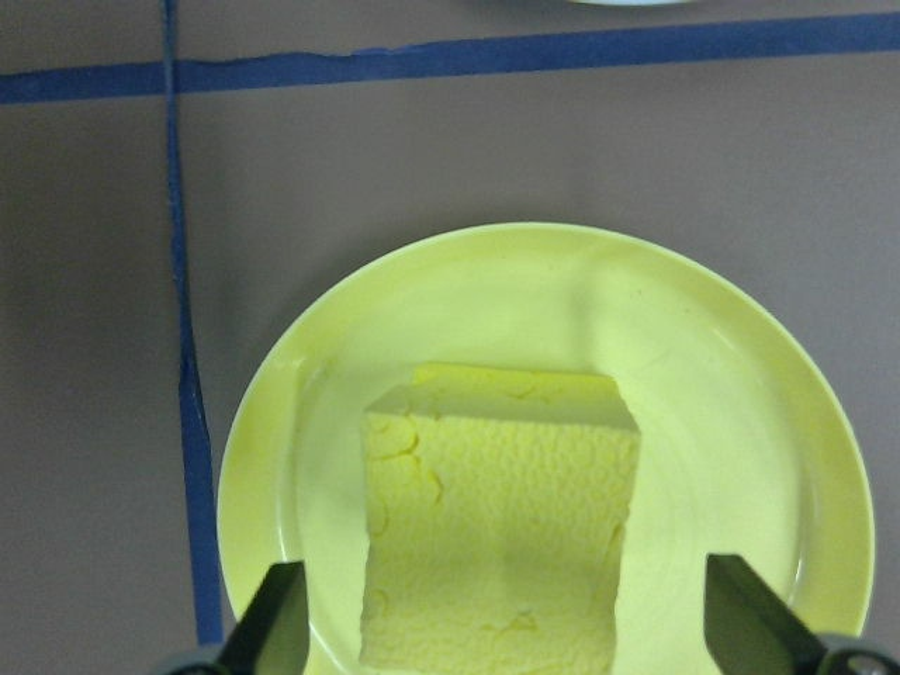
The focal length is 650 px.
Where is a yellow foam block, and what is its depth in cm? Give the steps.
Pixel: (501, 470)
Edges: (368, 513), (623, 532)
Span in pixels = √((623 − 368)² + (532 − 513)²) = 256 px
Actual span ≈ 6.3 cm
Depth = focal length × actual span / span in pixels = 650 × 6.3 / 256 = 16.0 cm
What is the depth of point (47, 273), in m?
0.22
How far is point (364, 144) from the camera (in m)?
0.20
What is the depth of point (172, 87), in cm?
20.4
